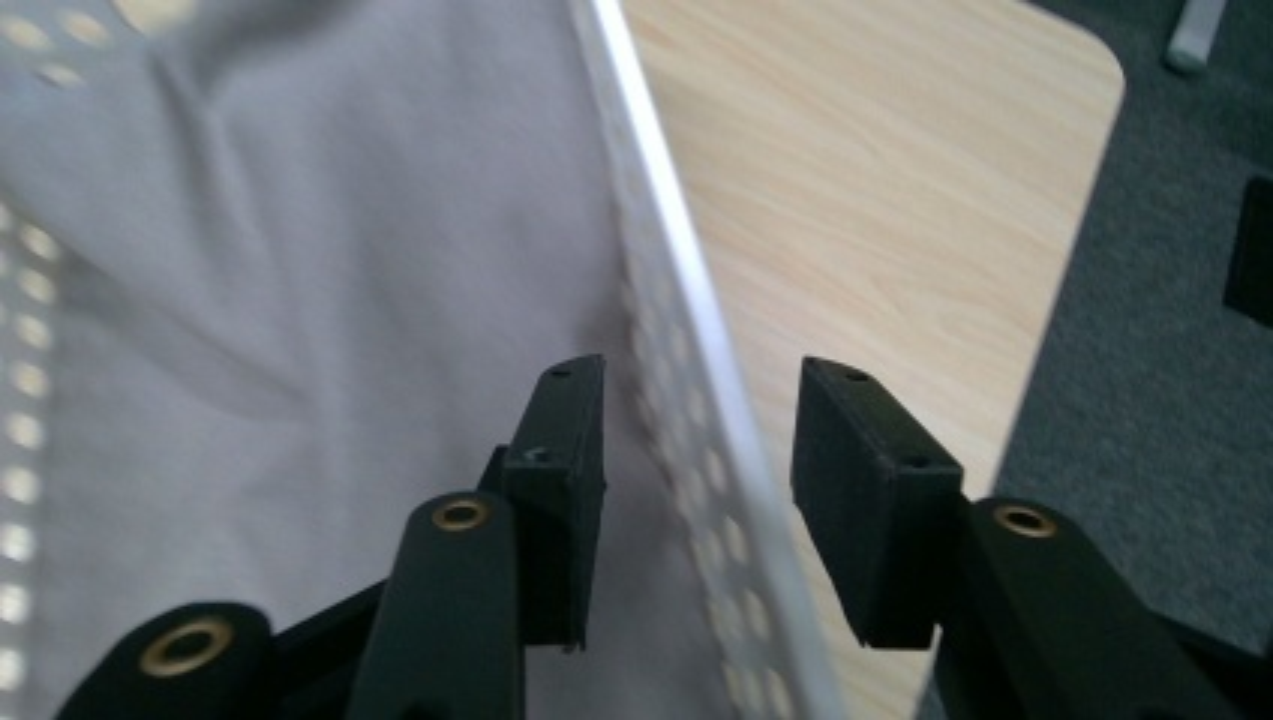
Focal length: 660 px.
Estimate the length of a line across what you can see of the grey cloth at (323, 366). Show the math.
Real span ≈ 16.2 cm
Edge pixels: (57, 382), (627, 349)
Span in the image = √((627 − 57)² + (382 − 349)²) = 571 px
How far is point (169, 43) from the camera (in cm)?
21.5
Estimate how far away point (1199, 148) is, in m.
1.130
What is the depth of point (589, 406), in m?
0.087
